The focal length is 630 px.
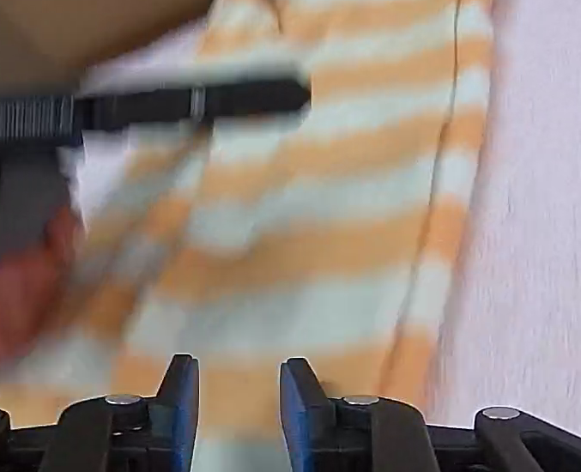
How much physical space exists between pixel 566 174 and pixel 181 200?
17.7cm

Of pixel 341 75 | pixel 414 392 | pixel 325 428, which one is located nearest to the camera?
pixel 325 428

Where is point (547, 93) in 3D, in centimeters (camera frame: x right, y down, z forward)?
(10.0, -5.4, 22.9)

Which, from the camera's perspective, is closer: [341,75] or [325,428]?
[325,428]

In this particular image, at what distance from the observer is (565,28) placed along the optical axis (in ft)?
0.827

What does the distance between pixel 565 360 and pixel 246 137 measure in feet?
0.660

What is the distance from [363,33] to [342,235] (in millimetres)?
138

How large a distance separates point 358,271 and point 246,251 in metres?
0.056

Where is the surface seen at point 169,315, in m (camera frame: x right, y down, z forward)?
(-0.047, 0.031, 0.247)

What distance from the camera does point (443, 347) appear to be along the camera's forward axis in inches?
6.78

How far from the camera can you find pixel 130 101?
19.9cm

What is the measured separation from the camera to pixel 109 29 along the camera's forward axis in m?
0.568

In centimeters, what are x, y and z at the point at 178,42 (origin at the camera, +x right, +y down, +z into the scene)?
(-9.1, -16.0, 50.8)

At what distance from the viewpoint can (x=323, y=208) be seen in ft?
0.810

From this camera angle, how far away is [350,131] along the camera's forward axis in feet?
0.890

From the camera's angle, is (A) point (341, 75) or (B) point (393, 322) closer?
(B) point (393, 322)

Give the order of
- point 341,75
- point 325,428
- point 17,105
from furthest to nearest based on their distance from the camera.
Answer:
1. point 341,75
2. point 17,105
3. point 325,428

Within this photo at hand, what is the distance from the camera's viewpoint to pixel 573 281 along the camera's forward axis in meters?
0.163

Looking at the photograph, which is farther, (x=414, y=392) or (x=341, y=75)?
(x=341, y=75)

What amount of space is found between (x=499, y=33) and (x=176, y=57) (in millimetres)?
285

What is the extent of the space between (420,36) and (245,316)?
0.163 m

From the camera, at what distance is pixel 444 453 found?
0.284 ft

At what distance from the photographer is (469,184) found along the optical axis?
0.209m
